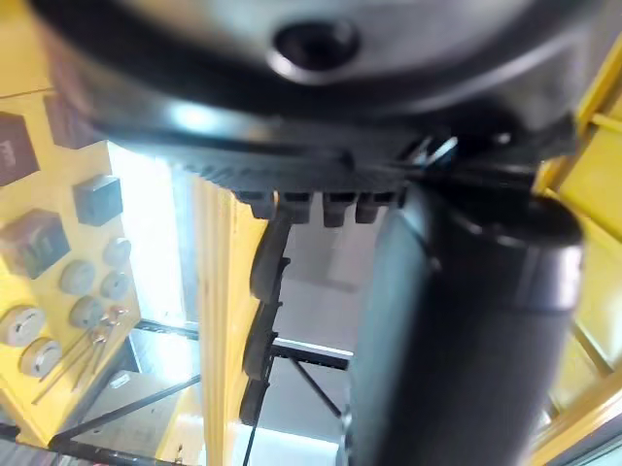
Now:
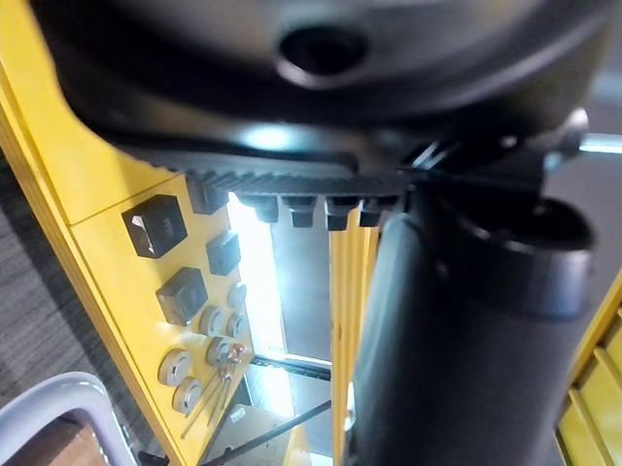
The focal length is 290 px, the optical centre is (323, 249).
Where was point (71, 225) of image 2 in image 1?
out of view
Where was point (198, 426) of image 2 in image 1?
[58, 392]
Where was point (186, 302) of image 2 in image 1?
[35, 250]
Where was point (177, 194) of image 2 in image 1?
[26, 115]
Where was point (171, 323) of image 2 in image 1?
[14, 274]
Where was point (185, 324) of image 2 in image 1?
[33, 276]
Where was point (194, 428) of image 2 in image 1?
[52, 394]
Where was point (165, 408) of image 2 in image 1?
[8, 370]
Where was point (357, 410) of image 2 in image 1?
on the gripper
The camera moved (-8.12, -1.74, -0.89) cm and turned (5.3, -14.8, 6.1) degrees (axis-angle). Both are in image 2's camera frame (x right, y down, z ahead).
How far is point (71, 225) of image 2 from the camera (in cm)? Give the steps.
Match in image 1: out of view, so can't triangulate
Estimated depth ≈ 54.4 cm
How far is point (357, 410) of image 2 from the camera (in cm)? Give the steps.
Match in image 1: it moves with the camera, so can't triangulate
Estimated depth ≈ 7.0 cm
